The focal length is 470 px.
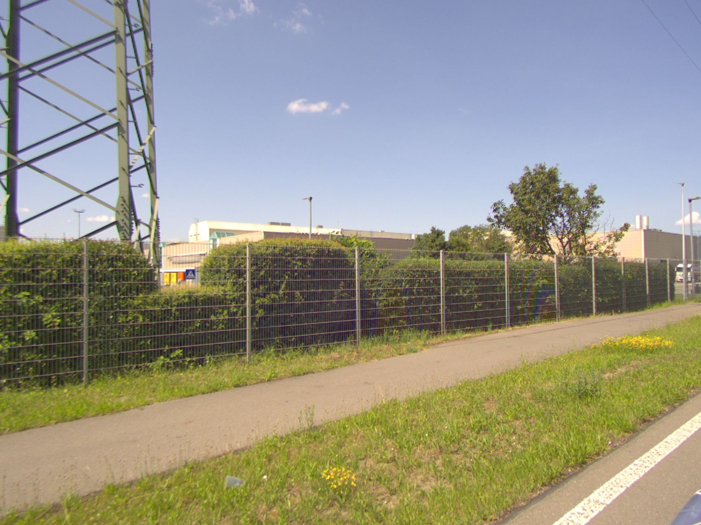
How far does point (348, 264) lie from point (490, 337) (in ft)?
11.5

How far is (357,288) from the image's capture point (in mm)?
10375

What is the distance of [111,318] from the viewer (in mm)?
7250

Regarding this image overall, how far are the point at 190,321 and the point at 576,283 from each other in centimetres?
1292

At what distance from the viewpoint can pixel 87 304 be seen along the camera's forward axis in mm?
6530

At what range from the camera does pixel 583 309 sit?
1586 cm

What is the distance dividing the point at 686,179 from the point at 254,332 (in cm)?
3349

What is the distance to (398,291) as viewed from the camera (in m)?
10.8

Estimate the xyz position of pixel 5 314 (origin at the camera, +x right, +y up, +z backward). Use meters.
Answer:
(-5.03, -0.73, -6.65)

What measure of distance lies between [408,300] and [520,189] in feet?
28.8

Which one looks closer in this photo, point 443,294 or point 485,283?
point 443,294

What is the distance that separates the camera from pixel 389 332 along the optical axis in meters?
10.3

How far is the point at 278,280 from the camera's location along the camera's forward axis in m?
9.00

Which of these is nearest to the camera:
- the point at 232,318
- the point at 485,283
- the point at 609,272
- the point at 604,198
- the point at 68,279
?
the point at 68,279

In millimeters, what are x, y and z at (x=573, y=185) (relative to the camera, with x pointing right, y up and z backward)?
(7559, 2533, -16039)

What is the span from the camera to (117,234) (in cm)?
924

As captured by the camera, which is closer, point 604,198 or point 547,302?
point 547,302

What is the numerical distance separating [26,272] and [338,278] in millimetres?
5596

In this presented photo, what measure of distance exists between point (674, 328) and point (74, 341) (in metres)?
12.5

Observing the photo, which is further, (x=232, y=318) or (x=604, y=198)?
(x=604, y=198)

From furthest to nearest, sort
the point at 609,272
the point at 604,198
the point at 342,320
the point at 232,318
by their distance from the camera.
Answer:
the point at 609,272
the point at 604,198
the point at 342,320
the point at 232,318

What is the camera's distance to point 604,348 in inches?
338

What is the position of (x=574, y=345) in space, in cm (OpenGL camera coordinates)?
(407, -146, -860)
